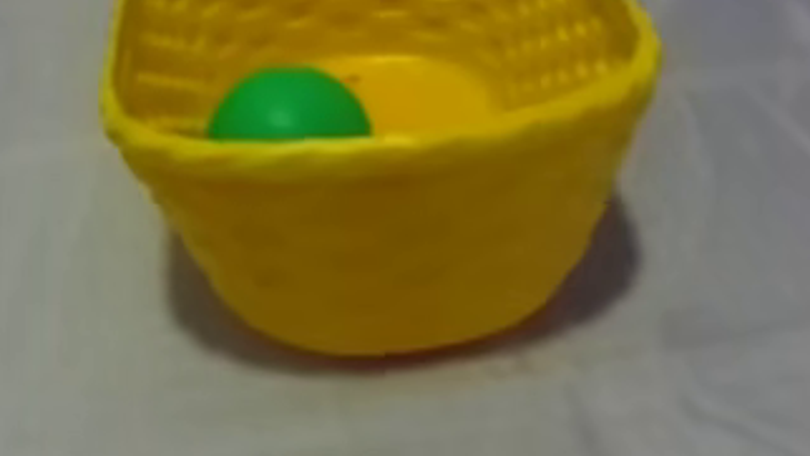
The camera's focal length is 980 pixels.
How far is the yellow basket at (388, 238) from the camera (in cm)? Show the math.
Real size ≈ 16.0 cm
Opposite edges: (104, 119), (640, 119)
Size in pixels = 640 − 104 = 536 px
Depth = focal length × real size ÷ size in pixels = 980 × 16.0 ÷ 536 = 29.3 cm
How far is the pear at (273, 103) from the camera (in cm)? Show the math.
Real size ≈ 5.2 cm
Opposite edges: (220, 103), (360, 103)
Size in pixels = 360 − 220 = 140 px
Depth = focal length × real size ÷ size in pixels = 980 × 5.2 ÷ 140 = 36.4 cm
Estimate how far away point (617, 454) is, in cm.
30.9
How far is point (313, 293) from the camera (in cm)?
30.8
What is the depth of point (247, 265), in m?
0.302
